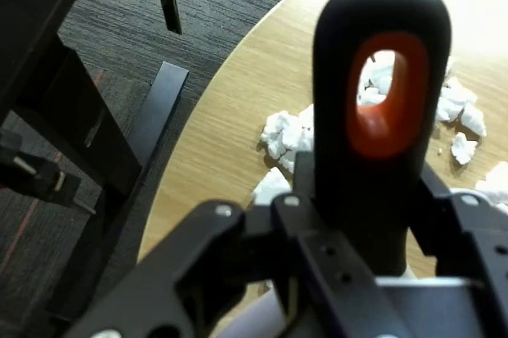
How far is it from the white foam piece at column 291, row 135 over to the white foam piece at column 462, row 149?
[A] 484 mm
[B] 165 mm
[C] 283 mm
B
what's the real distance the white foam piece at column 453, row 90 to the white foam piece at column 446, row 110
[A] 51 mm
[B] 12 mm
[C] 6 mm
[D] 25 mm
D
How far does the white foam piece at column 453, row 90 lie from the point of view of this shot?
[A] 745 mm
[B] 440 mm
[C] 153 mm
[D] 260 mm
B
